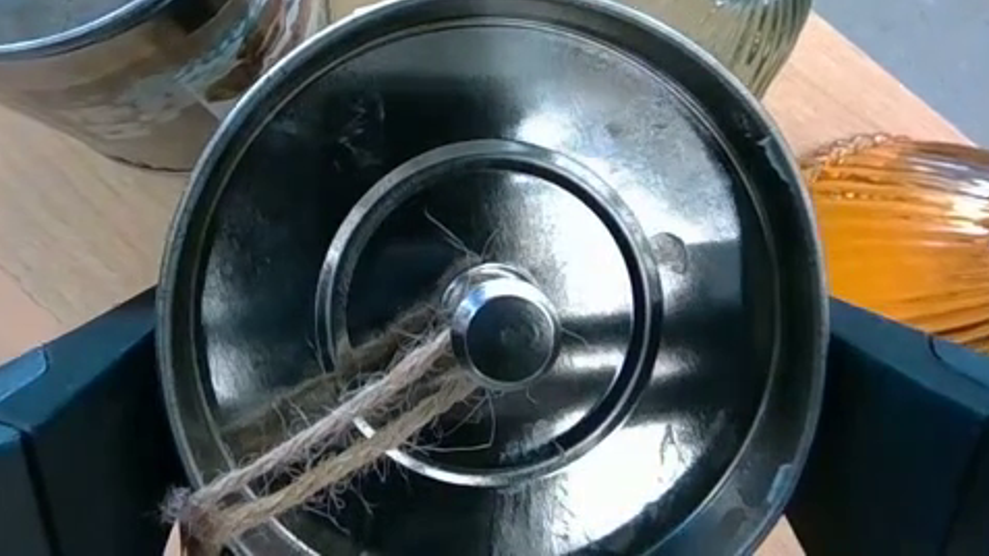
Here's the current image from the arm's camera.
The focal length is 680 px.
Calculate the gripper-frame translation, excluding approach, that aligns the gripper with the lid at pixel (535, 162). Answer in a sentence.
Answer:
Jog 0.1 in right and 1.2 in up.
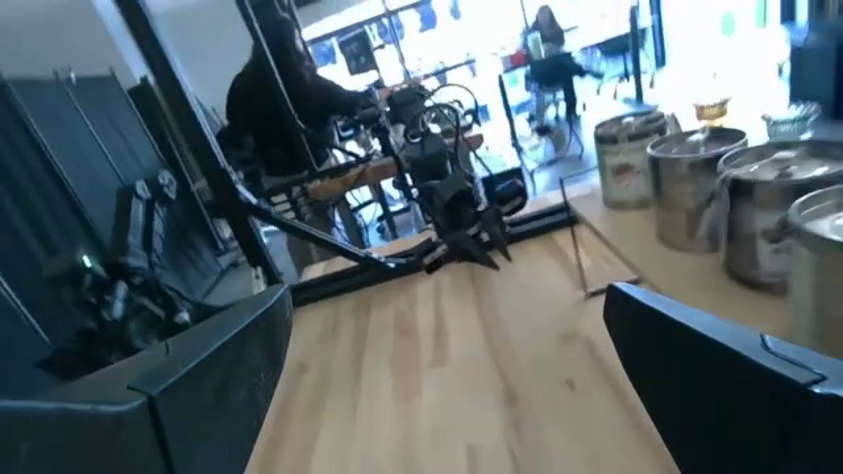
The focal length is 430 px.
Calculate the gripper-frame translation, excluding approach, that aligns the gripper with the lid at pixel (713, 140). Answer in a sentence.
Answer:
Jog 9.3 in right and 0.3 in up.
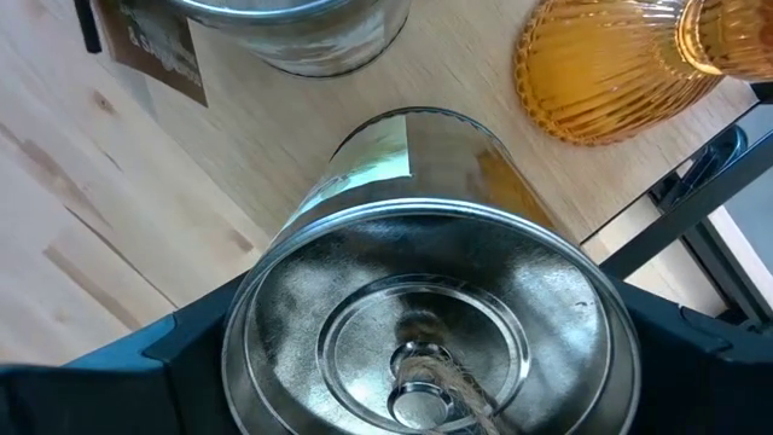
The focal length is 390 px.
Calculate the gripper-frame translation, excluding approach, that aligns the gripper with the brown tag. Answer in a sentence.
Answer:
Jog 2.6 in left and 2.5 in up.
